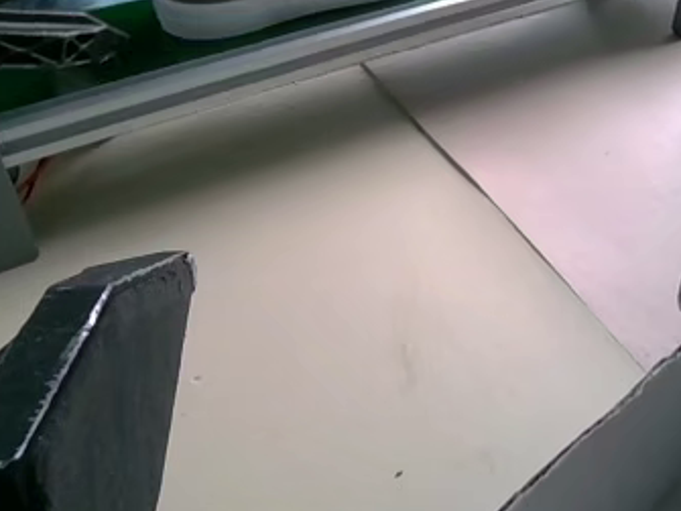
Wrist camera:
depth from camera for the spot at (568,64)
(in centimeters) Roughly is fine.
about 51 centimeters
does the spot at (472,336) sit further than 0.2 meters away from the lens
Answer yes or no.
yes
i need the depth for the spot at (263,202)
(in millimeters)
about 403 millimeters
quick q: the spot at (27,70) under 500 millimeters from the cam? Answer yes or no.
yes
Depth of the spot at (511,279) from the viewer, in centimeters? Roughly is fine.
about 36 centimeters
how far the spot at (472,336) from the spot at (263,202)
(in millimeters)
about 129 millimeters
